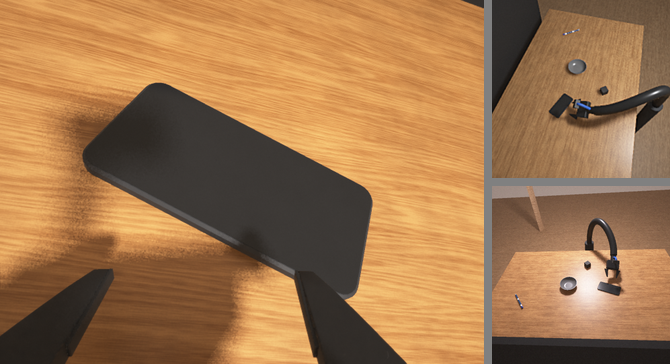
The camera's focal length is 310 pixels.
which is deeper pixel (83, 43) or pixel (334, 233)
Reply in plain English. Comparing pixel (334, 233) and pixel (83, 43), the more distant object is pixel (83, 43).
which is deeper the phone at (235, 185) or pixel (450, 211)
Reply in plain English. Comparing pixel (450, 211) and the phone at (235, 185), the more distant object is pixel (450, 211).
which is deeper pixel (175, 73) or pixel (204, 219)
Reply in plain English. Comparing pixel (204, 219) and pixel (175, 73), the more distant object is pixel (175, 73).
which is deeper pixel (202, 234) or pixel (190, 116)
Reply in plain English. Comparing pixel (190, 116) and pixel (202, 234), the more distant object is pixel (190, 116).
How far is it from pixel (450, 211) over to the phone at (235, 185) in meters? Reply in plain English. The distance from pixel (450, 211) to the phone at (235, 185) is 0.159 m.
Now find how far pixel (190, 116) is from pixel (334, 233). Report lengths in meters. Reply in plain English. From pixel (334, 233) to pixel (190, 116) it is 0.109 m.
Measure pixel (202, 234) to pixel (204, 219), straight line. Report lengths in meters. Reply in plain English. Taking depth into account, pixel (202, 234) and pixel (204, 219) are 0.010 m apart.
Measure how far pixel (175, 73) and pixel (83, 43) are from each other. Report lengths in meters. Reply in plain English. The actual distance between pixel (175, 73) and pixel (83, 43) is close to 0.063 m.
